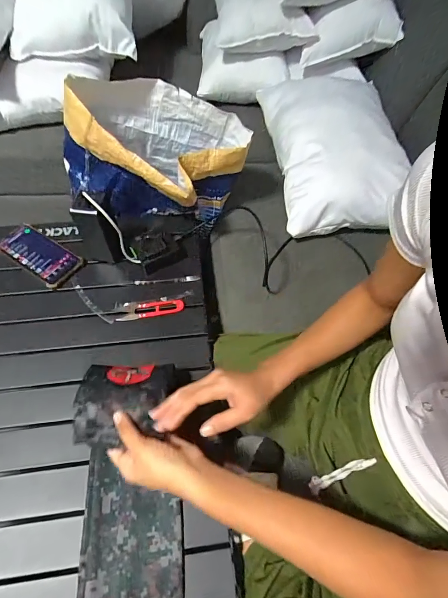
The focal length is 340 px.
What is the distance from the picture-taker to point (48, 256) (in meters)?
0.646

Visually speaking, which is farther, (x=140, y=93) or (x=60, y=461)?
(x=140, y=93)

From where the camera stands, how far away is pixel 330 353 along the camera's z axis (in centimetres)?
45.5

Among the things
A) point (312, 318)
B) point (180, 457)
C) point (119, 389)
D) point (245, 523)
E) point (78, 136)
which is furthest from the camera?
point (312, 318)

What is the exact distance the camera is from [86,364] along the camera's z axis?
54.4cm

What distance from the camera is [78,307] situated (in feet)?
1.969

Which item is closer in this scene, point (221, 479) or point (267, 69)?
point (221, 479)

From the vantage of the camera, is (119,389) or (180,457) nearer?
(180,457)

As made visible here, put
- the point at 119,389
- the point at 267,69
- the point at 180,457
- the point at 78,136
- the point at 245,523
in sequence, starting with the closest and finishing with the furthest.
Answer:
the point at 245,523 → the point at 180,457 → the point at 119,389 → the point at 78,136 → the point at 267,69

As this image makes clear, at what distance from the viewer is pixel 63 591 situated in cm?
39.6

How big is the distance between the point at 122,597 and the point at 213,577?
0.352 feet

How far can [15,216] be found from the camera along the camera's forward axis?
42.78 inches

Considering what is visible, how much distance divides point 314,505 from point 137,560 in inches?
9.16

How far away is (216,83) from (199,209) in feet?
1.580

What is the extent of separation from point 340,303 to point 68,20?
1.015 meters

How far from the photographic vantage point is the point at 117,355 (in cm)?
55.8

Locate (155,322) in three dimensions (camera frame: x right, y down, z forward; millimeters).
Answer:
(-118, 40, 590)

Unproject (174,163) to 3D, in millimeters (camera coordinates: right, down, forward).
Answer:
(-119, -321, 808)

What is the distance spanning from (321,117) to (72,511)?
861 millimetres

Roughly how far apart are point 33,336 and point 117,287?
160 millimetres

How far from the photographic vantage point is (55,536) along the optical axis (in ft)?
1.396

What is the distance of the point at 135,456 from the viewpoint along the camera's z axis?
365 millimetres

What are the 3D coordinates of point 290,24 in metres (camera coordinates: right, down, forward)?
(0.172, -0.709, 0.881)
